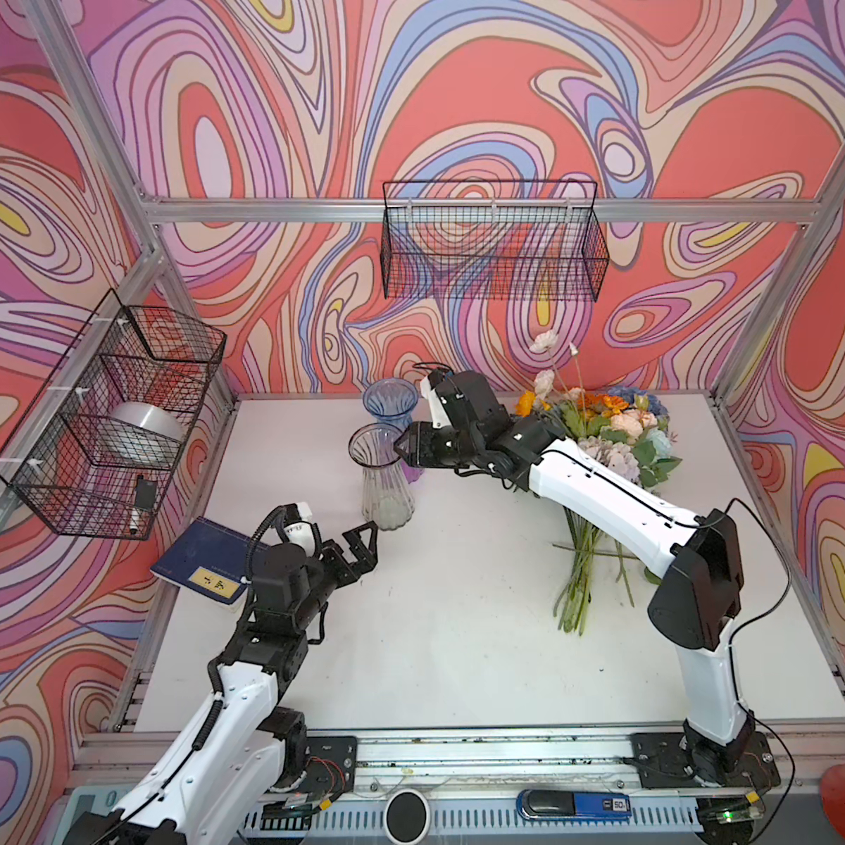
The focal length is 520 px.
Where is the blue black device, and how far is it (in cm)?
(536, 805), 66.5 cm
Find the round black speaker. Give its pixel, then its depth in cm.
(406, 814), 66.3 cm
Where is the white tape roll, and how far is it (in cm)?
(146, 434), 71.2 cm
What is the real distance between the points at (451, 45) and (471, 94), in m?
0.072
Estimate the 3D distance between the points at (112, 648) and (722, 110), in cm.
131.6
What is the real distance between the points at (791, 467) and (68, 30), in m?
1.410
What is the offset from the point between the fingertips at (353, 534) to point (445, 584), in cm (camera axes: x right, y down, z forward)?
14.8, 10.8, 9.9
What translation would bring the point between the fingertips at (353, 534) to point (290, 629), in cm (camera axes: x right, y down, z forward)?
-3.8, 8.3, -20.2
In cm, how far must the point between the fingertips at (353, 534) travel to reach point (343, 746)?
30.7
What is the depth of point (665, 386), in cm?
129.4
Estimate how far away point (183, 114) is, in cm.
82.4
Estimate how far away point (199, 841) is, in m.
0.480
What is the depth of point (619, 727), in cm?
78.4
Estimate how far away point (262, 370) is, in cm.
122.4
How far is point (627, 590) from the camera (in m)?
0.890
